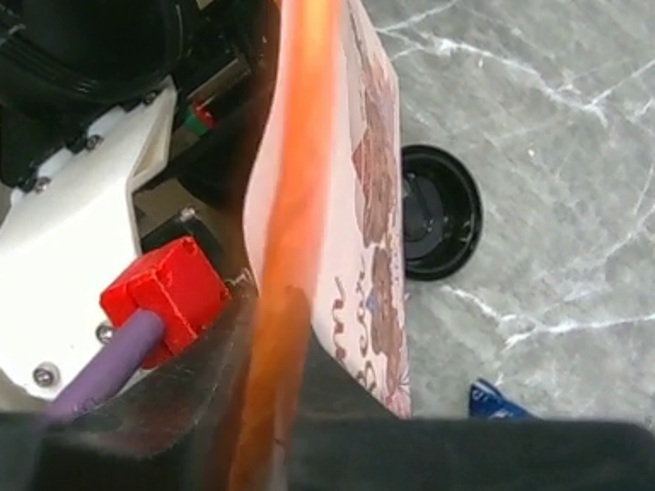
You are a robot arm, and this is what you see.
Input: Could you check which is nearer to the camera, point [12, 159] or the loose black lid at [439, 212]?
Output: point [12, 159]
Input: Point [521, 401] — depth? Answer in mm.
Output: 481
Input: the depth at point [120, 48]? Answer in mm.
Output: 179
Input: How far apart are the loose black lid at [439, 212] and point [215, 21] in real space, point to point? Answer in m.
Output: 0.308
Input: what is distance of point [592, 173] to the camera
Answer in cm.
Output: 52.8
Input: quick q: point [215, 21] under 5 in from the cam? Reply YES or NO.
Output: NO
